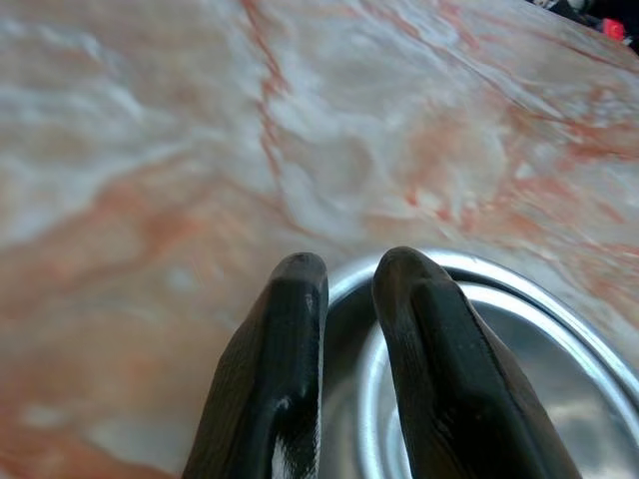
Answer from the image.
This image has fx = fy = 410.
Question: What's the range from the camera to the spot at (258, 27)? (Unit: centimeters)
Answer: 35 centimeters

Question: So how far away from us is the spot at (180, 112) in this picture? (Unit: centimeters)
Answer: 25 centimeters

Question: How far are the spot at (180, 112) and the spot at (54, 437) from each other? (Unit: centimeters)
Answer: 18 centimeters

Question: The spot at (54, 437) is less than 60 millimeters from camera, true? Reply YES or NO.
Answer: NO

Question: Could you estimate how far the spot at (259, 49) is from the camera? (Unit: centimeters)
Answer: 32 centimeters

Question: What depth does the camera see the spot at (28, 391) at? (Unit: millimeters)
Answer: 137 millimeters

